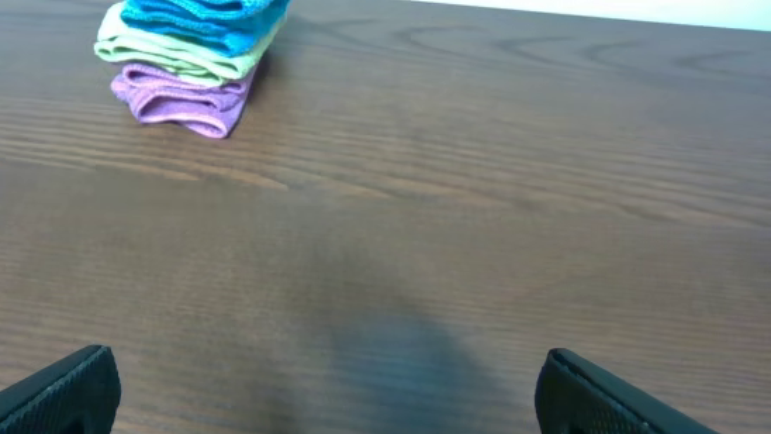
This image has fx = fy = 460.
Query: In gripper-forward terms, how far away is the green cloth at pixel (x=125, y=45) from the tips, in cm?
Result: Along the tool axis, the green cloth at pixel (x=125, y=45) sits beyond the tool tip by 27.9cm.
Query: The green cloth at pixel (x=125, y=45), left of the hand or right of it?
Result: To grasp the green cloth at pixel (x=125, y=45), the jaws have to slide left.
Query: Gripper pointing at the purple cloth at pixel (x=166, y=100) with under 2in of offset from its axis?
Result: no
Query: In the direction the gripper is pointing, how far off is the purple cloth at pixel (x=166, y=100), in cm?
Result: Depth-wise, along the approach, the purple cloth at pixel (x=166, y=100) lies in front of the fingers by 27.6cm.
